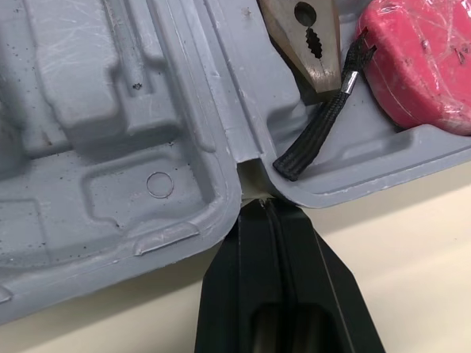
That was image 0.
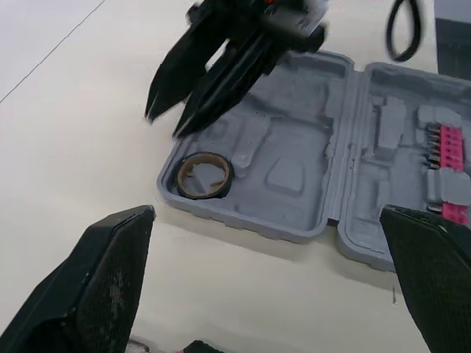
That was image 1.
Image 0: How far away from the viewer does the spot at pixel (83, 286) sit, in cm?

The z-distance from the camera to the spot at pixel (83, 286) is 6.7 cm.

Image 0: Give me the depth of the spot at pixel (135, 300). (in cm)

The image puts the spot at pixel (135, 300) at a depth of 8.8 cm.

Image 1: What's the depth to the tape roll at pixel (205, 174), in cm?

The range from the camera to the tape roll at pixel (205, 174) is 24.5 cm.

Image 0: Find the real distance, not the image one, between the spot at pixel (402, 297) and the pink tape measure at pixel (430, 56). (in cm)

The straight-line distance between the spot at pixel (402, 297) and the pink tape measure at pixel (430, 56) is 8.2 cm.

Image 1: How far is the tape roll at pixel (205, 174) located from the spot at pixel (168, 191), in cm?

The tape roll at pixel (205, 174) and the spot at pixel (168, 191) are 3.0 cm apart.

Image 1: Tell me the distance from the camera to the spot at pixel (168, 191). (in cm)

Looking through the camera, the spot at pixel (168, 191) is about 23.5 cm away.

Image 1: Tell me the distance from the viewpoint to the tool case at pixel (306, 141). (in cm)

The z-distance from the camera to the tool case at pixel (306, 141) is 26.5 cm.

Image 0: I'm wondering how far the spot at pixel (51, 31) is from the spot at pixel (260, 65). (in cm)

A straight line from the spot at pixel (260, 65) to the spot at pixel (51, 31) would be 5.5 cm long.

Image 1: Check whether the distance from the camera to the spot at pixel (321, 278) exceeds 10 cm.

yes

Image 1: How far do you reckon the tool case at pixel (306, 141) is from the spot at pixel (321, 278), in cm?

Taking depth into account, the tool case at pixel (306, 141) and the spot at pixel (321, 278) are 10.9 cm apart.

